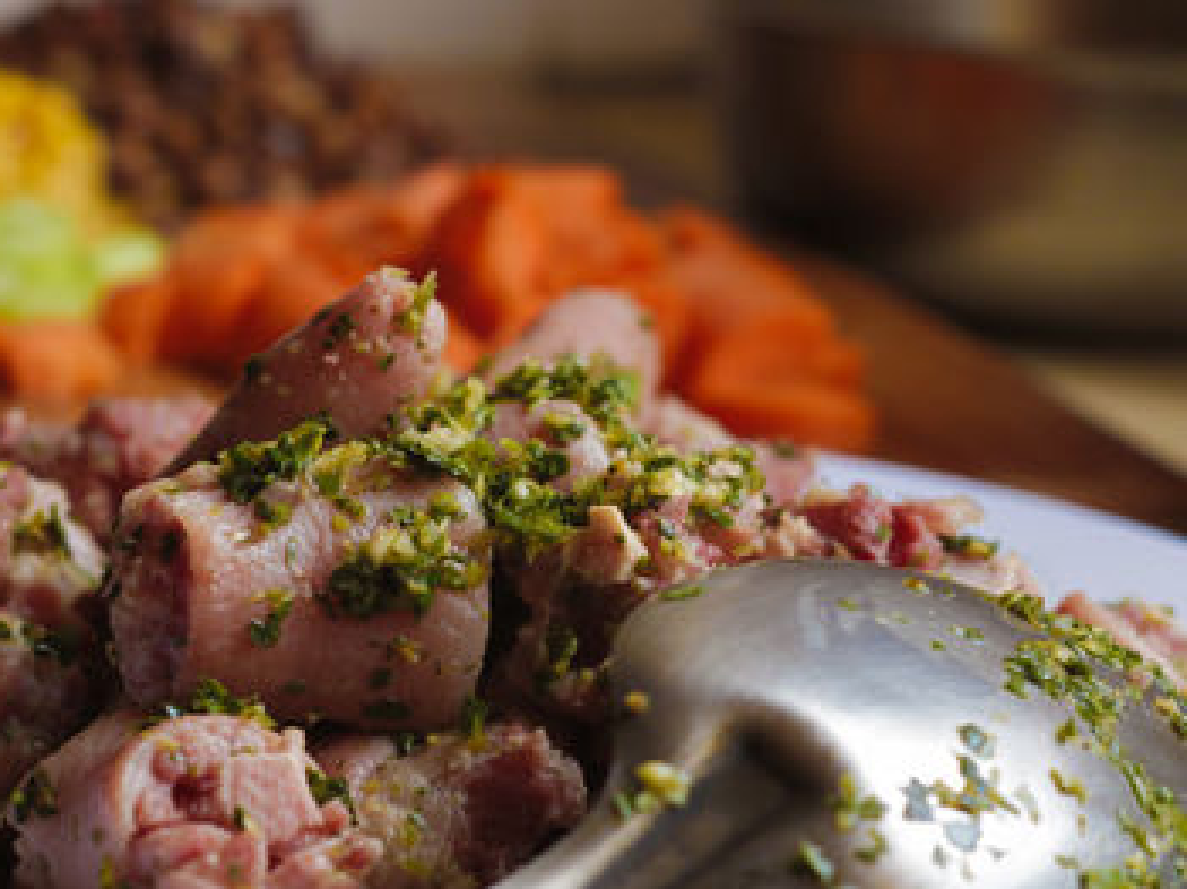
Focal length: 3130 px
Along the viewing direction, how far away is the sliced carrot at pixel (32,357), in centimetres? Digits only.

63.1

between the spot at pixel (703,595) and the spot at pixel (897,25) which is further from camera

spot at pixel (897,25)

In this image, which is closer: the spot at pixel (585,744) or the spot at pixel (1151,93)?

spot at pixel (585,744)

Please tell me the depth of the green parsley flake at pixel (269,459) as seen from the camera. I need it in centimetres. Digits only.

40.0

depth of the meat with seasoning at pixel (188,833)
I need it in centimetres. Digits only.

38.0

